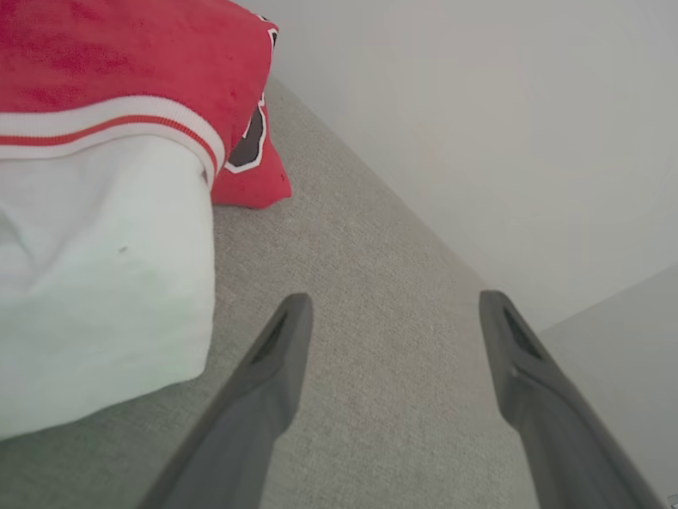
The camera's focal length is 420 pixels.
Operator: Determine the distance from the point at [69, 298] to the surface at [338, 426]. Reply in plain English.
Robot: Around 12.8 cm.
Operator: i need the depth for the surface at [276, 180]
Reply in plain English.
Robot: The surface at [276, 180] sits about 24.7 cm away.
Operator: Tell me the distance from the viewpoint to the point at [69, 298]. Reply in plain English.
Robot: I'd estimate 14.1 cm.
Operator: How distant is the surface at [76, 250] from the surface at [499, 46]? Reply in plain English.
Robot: The distance is about 48.5 cm.
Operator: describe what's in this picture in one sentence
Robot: some red and white fabric with striped trim lies on a grey surface beside a pale wall, with two dark gripper fingers reaching in from the bottom.
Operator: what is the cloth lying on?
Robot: a grey, textured surface
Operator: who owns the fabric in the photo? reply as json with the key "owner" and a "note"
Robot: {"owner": null, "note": "can't tell who owns it from the photo"}
